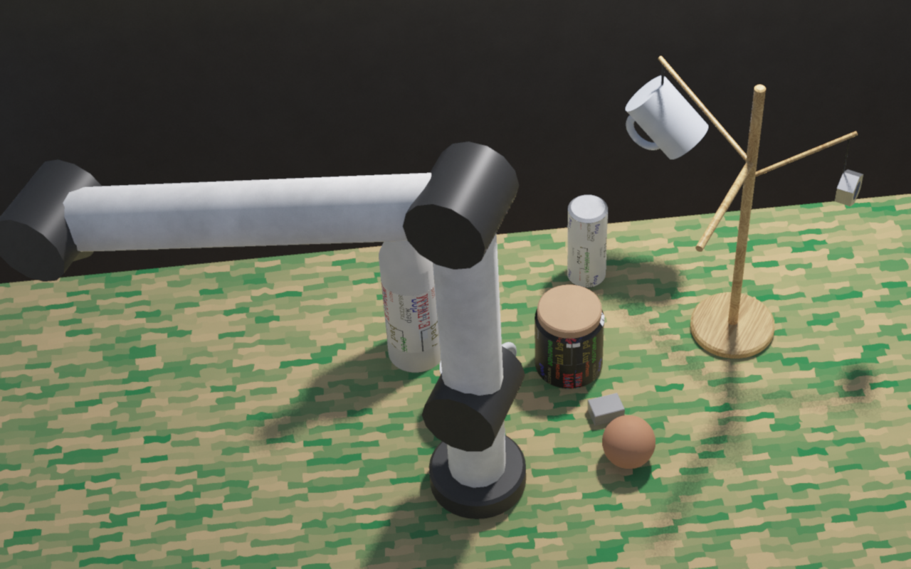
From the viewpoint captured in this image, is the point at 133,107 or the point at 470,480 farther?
the point at 133,107

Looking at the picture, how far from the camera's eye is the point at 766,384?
226.8 centimetres

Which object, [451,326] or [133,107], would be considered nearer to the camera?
[451,326]

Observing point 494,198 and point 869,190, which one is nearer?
point 494,198

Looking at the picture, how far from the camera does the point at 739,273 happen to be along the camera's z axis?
2.248m

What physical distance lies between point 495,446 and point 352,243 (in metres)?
0.929

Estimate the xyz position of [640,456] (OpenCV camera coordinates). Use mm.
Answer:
(228, 213, 2144)

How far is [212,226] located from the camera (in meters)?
1.845

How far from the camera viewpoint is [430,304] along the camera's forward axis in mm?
2220

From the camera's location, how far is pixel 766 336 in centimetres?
230.6

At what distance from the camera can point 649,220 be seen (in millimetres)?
2481

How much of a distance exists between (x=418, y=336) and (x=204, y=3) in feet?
2.132

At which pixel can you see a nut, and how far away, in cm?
[848,188], 212.5 cm

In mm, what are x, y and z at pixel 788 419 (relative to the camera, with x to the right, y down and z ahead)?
(426, 174, 2227)

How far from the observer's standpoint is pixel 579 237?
2323 mm

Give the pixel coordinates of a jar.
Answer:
(569, 336)

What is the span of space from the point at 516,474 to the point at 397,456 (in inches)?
6.50

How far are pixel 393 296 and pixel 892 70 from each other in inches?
40.62

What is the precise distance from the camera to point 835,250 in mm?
2427
